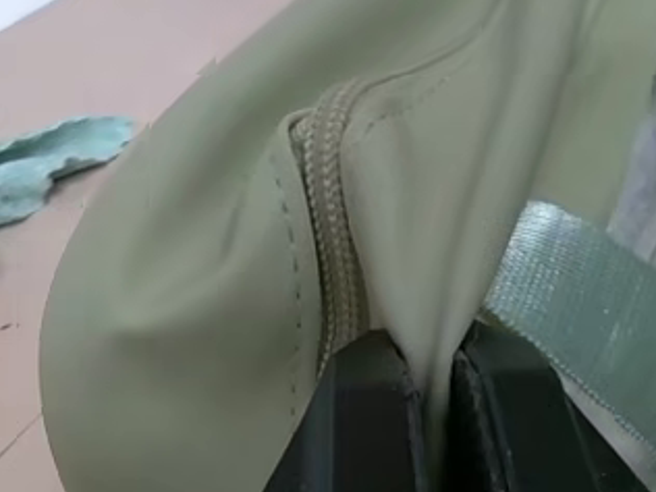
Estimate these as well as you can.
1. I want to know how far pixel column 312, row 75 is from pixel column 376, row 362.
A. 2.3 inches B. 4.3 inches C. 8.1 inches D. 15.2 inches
A.
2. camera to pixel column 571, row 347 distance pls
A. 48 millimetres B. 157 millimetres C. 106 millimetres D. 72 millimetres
C.
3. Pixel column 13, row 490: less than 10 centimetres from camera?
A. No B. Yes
A.
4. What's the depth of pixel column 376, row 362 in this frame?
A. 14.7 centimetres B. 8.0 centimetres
B.
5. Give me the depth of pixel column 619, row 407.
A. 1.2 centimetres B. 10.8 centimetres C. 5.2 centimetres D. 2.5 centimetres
B.
